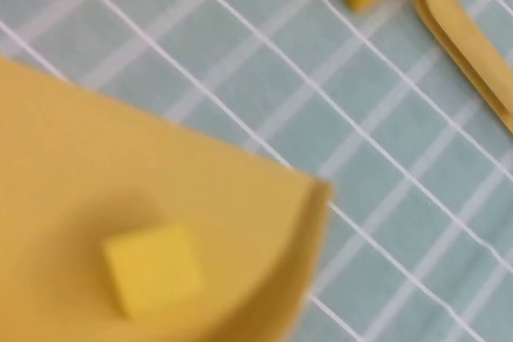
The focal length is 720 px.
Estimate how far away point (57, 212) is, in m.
0.347
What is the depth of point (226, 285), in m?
0.367
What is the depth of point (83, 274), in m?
0.345
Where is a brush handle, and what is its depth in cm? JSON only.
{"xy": [447, 20], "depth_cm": 43.2}
